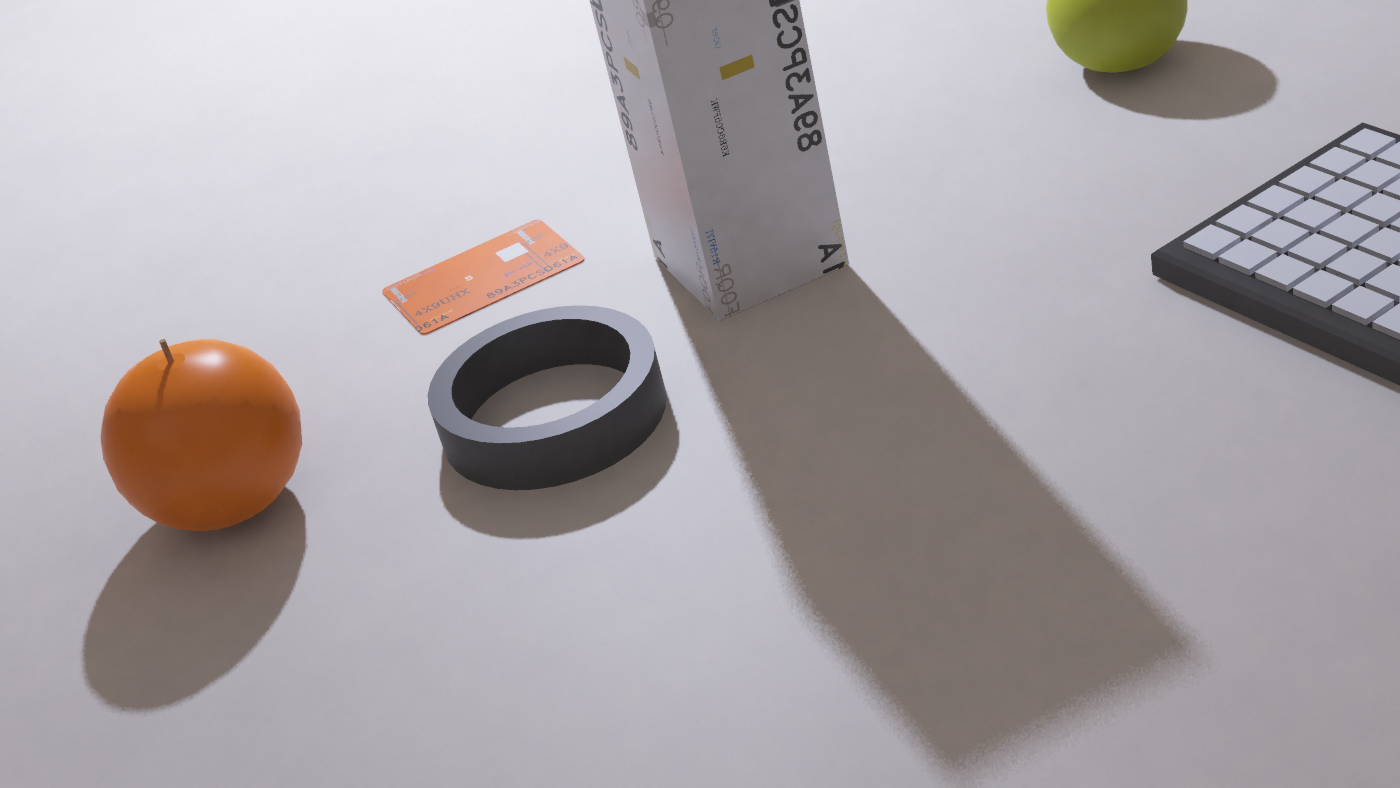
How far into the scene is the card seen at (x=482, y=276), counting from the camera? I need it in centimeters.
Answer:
94.6 centimetres
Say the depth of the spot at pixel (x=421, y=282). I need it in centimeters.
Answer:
95.4 centimetres
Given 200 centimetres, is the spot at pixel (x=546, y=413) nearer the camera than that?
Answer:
yep
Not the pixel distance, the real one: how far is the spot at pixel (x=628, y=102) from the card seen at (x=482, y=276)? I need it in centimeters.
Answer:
13.0 centimetres
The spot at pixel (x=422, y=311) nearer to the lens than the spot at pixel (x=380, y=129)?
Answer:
yep
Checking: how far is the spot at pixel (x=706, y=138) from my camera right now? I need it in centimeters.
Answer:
82.8 centimetres
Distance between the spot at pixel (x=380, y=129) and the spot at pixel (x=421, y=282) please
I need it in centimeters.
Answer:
18.0 centimetres
